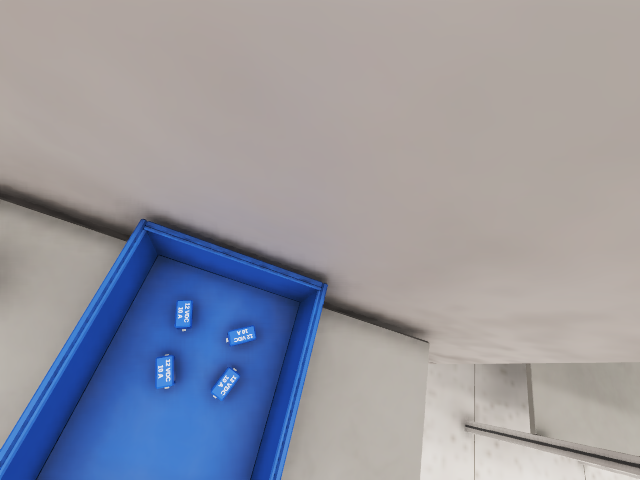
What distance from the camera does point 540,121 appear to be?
12.1 cm

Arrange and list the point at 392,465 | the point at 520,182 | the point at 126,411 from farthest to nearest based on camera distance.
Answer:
the point at 392,465 → the point at 126,411 → the point at 520,182

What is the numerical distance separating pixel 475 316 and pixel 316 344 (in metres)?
0.187

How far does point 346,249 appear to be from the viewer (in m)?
0.264

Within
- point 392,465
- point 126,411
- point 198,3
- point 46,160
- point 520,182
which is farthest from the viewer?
point 392,465

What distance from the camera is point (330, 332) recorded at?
0.386 m

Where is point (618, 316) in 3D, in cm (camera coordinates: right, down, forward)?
(25.0, 6.4, 25.1)

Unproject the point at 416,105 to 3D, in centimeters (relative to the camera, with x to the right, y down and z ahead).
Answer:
(4.1, -5.8, 12.8)

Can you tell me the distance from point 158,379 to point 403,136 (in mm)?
307

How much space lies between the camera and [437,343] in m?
0.476

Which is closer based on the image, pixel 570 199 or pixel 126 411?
pixel 570 199

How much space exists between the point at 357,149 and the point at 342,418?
0.323m

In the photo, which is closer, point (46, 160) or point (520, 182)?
point (520, 182)

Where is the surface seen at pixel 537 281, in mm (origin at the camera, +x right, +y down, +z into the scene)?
(169, 32, 233)

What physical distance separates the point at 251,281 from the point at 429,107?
0.284m

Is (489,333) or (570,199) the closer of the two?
(570,199)

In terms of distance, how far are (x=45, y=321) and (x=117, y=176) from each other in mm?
177

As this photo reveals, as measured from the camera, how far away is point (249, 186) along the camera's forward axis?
0.700 ft

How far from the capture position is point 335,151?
0.535 ft

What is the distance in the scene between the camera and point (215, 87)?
0.145 meters

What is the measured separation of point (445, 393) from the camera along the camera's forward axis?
3.947 feet

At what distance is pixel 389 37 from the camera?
4.24 inches

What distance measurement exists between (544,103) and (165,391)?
0.371m
